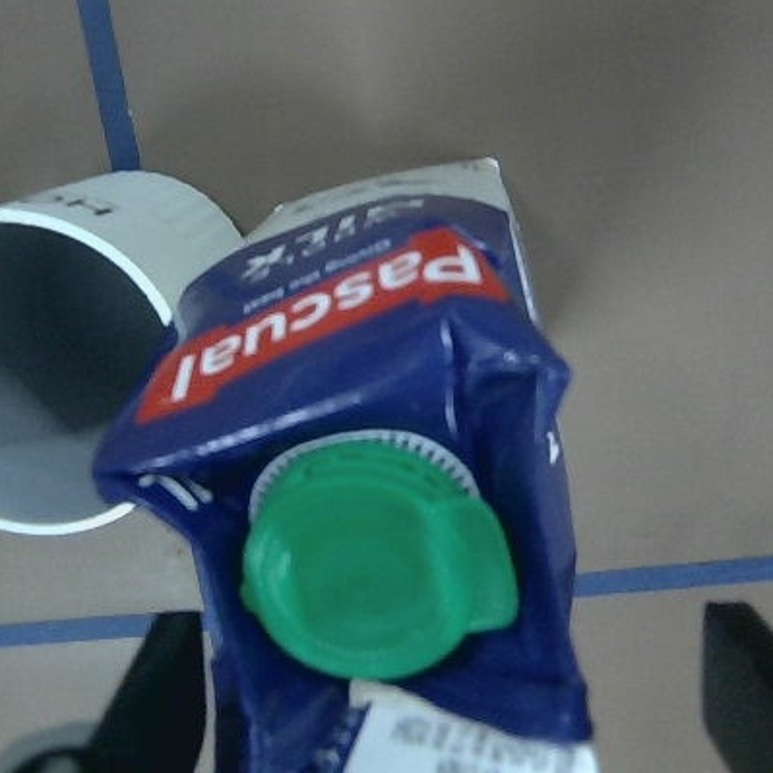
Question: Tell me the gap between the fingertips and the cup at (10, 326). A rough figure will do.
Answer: Approx. 0.18 m.

